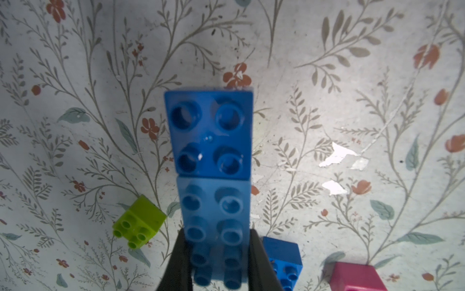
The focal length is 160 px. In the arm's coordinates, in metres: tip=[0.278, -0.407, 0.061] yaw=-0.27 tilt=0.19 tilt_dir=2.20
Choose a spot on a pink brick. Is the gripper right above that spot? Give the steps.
Pink brick: at (352, 277)
Going straight down, the gripper lands at: (232, 238)
Error right in the picture: about 0.097 m
Error up in the picture: about -0.066 m
Picture right, in the arm's axes = (cos(yaw), sin(yaw)) = (cos(-0.27), sin(-0.27)) = (0.964, -0.267)
Picture up, in the arm's axes = (-sin(yaw), cos(yaw)) = (0.267, 0.964)
Move = error right * picture right + error up * picture up = 0.097 * (0.964, -0.267) + (-0.066) * (0.267, 0.964) = (0.076, -0.090) m
Goal = tip + move = (0.278, -0.407) + (0.076, -0.090) = (0.354, -0.497) m
Distance to move = sqrt(0.076^2 + (-0.090)^2) = 0.118 m
Lined up (within 0.02 m)? 0.118 >= 0.02, so no
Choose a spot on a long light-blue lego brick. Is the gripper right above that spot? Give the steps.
Long light-blue lego brick: at (209, 198)
Going straight down, the gripper lands at: (232, 238)
Error right in the picture: about -0.007 m
Error up in the picture: about 0.037 m
Picture right, in the arm's axes = (cos(yaw), sin(yaw)) = (cos(-0.27), sin(-0.27)) = (0.964, -0.267)
Picture up, in the arm's axes = (-sin(yaw), cos(yaw)) = (0.267, 0.964)
Move = error right * picture right + error up * picture up = -0.007 * (0.964, -0.267) + 0.037 * (0.267, 0.964) = (0.003, 0.038) m
Goal = tip + move = (0.278, -0.407) + (0.003, 0.038) = (0.281, -0.369) m
Distance to move = sqrt(0.003^2 + 0.038^2) = 0.038 m
Lined up (within 0.02 m)? 0.038 >= 0.02, so no
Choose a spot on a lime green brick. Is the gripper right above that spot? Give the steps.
Lime green brick: at (139, 223)
Going straight down, the gripper lands at: (232, 238)
Error right in the picture: about -0.085 m
Error up in the picture: about -0.027 m, after correcting for the viewing angle (in raw pixels, the point is above the landing spot)
Picture right, in the arm's axes = (cos(yaw), sin(yaw)) = (cos(-0.27), sin(-0.27)) = (0.964, -0.267)
Picture up, in the arm's axes = (-sin(yaw), cos(yaw)) = (0.267, 0.964)
Move = error right * picture right + error up * picture up = -0.085 * (0.964, -0.267) + (-0.027) * (0.267, 0.964) = (-0.089, -0.003) m
Goal = tip + move = (0.278, -0.407) + (-0.089, -0.003) = (0.189, -0.410) m
Distance to move = sqrt((-0.089)^2 + (-0.003)^2) = 0.089 m
Lined up (within 0.02 m)? 0.089 >= 0.02, so no
